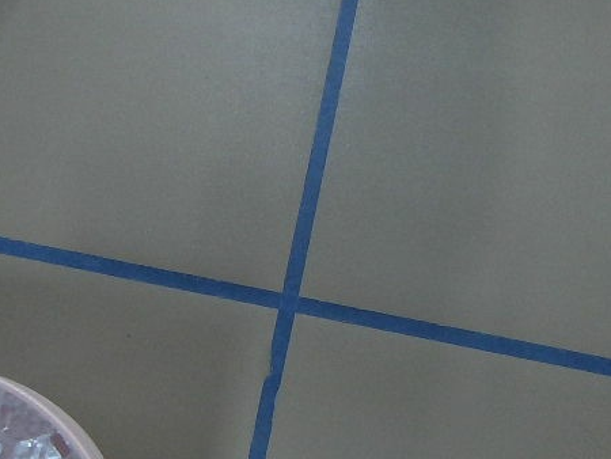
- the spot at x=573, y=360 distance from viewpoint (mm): 375
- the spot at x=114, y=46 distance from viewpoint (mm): 392
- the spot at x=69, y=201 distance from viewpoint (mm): 376
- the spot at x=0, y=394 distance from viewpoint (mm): 303
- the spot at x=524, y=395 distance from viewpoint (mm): 371
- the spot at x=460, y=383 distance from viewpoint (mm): 371
